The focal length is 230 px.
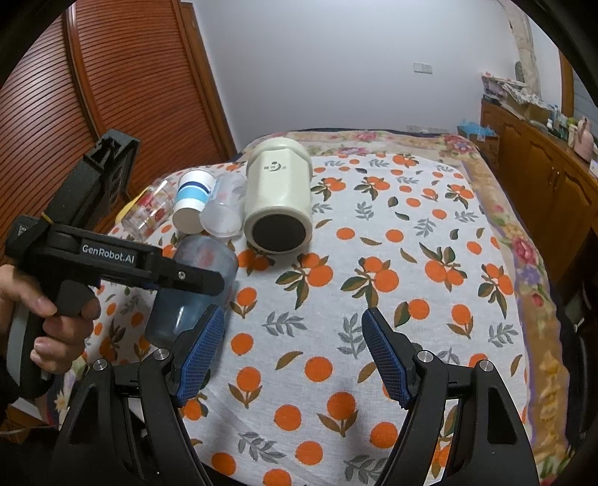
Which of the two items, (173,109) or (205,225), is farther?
(173,109)

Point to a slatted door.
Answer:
(112, 112)

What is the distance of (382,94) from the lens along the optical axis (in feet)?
5.208

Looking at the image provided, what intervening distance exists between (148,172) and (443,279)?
1.101 metres

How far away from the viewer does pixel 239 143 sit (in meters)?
2.365

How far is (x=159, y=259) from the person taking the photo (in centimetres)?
11.8

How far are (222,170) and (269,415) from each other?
462 mm

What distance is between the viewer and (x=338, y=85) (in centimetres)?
164.6

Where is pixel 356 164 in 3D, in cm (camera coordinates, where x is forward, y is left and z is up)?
(37.4, -11.1, 14.6)

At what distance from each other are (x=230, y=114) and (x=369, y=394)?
2.612 meters

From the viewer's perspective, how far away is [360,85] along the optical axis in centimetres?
158.8

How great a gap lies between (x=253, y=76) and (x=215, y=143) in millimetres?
1120

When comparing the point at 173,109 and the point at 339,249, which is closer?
the point at 339,249

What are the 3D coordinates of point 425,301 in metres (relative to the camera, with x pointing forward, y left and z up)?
(0.178, -0.119, -0.048)

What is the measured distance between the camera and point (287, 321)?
0.194 meters

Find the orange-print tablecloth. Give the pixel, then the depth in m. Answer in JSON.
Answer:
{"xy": [374, 299], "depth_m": 0.192}

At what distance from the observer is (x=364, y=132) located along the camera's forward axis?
1.234 meters

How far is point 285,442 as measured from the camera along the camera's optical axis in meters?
0.120

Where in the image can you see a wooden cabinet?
(542, 168)

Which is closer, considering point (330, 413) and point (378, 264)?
point (330, 413)
